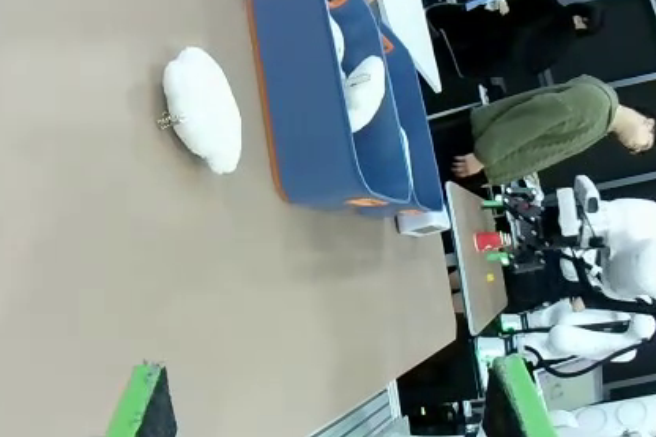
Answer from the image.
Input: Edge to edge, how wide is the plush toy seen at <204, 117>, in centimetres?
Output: Approximately 5.7 centimetres.
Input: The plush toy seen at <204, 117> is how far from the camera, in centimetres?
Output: Approximately 44.7 centimetres.
